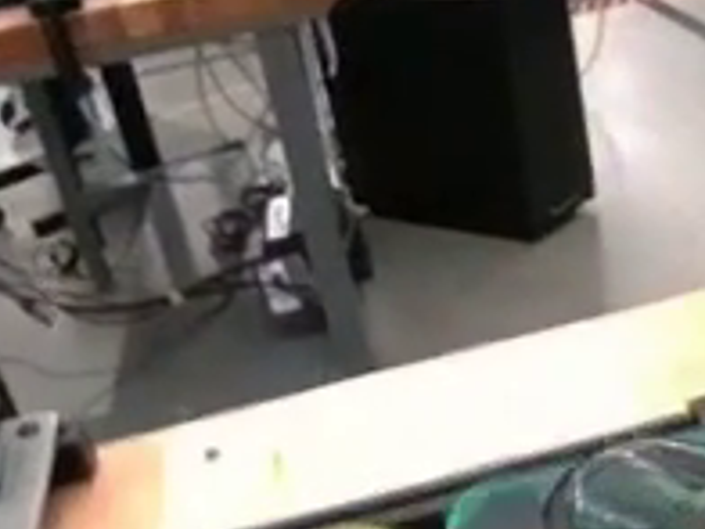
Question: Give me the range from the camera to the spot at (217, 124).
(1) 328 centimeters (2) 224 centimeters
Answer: 1

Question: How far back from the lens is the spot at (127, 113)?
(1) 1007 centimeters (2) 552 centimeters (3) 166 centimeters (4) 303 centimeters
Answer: 4

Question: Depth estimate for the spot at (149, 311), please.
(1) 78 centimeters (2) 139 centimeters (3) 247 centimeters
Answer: 3

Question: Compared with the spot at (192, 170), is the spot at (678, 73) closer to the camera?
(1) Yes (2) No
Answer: 2

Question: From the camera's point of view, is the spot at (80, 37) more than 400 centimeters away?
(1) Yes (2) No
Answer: 2

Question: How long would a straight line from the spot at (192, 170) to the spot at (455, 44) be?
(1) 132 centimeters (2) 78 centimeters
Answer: 2

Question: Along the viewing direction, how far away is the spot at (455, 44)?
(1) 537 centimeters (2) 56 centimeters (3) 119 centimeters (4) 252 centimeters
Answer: 4

